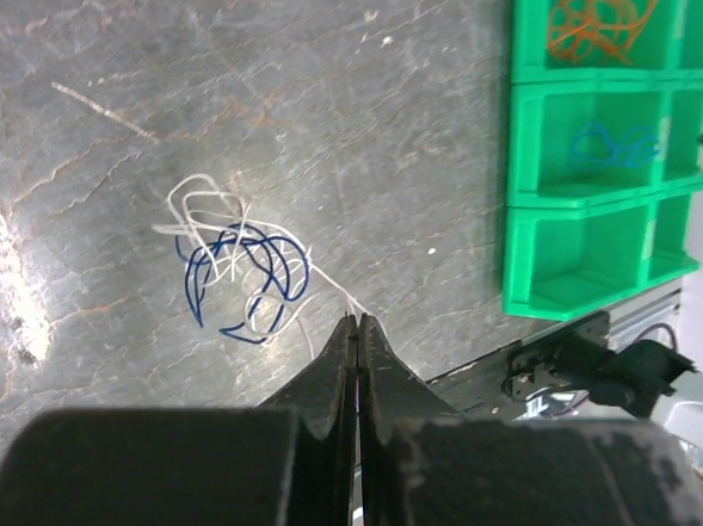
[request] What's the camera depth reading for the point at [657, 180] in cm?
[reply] 51.4cm
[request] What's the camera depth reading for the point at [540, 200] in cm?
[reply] 46.8cm
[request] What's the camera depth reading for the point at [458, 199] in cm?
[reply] 48.4cm
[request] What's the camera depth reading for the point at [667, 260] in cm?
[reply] 62.7cm
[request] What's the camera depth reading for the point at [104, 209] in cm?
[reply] 32.9cm
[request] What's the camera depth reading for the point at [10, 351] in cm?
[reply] 32.1cm
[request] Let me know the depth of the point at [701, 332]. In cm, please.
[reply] 75.5cm
